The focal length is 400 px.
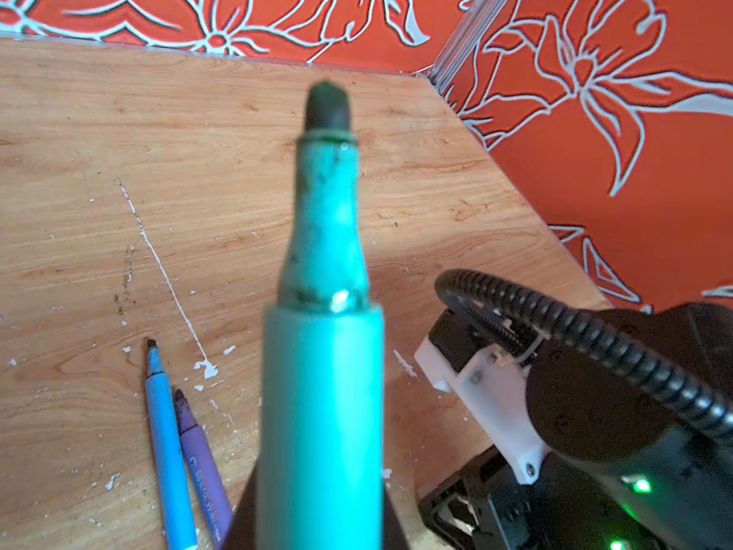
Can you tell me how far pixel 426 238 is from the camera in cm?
48.9

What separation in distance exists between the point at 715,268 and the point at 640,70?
265mm

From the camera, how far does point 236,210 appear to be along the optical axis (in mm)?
369

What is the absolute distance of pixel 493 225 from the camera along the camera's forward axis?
576 mm

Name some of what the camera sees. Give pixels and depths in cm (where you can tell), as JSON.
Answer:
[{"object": "purple pen", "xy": [203, 473], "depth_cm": 24.2}, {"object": "blue pen", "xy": [170, 461]}, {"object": "green pen", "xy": [321, 362]}]

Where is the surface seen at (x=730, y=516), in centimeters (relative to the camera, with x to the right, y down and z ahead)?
(10.7, 6.7, 14.8)

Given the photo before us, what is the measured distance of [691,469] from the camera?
0.14 meters

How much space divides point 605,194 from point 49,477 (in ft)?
2.40

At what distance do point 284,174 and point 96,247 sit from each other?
20.4 cm

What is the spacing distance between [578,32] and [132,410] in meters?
0.74

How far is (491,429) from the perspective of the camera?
25.0 centimetres

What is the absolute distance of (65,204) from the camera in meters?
0.28

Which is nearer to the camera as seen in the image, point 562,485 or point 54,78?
point 562,485

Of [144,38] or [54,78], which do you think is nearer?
[54,78]

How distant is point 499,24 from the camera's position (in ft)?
2.35

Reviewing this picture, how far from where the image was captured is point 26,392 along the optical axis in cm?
22.0

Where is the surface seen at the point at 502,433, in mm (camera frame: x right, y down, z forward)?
(72, 80, 246)

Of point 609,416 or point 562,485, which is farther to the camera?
point 562,485
